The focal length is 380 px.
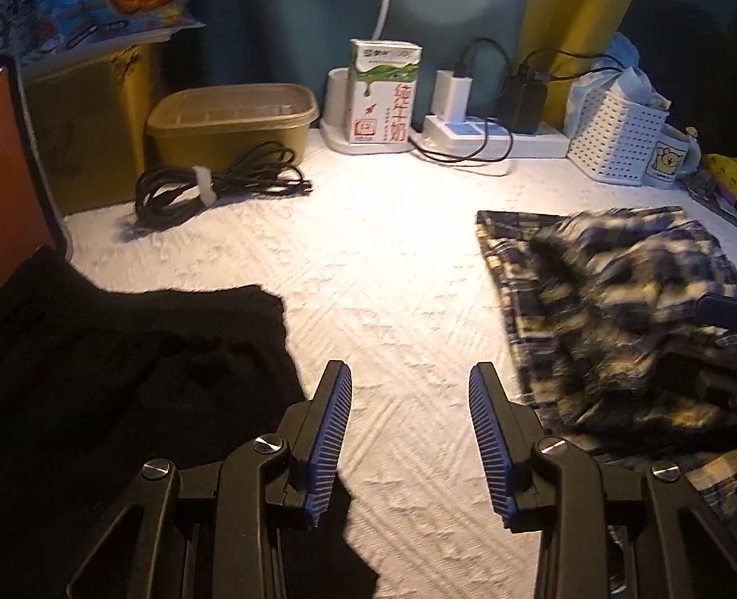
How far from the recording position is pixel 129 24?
0.775 feet

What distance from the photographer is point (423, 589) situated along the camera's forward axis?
0.431ft

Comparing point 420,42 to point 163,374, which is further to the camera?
point 420,42

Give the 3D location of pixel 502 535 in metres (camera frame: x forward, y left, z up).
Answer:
(0.148, -0.059, -0.113)

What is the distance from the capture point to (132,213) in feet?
0.934

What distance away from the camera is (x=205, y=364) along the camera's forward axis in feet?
0.561

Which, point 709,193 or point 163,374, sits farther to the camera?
point 709,193

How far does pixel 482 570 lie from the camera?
13.7 cm

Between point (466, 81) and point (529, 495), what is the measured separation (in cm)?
43.2

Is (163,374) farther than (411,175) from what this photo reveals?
No

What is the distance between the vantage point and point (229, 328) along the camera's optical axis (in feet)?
0.602

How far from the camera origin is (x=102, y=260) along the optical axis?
0.245m

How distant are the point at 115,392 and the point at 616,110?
0.520 m

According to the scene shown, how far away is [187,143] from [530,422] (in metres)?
0.336

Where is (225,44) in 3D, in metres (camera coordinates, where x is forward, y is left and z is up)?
(0.340, 0.170, 0.279)

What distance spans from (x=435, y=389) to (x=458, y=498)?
0.063 m

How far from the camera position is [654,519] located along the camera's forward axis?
4.9 cm
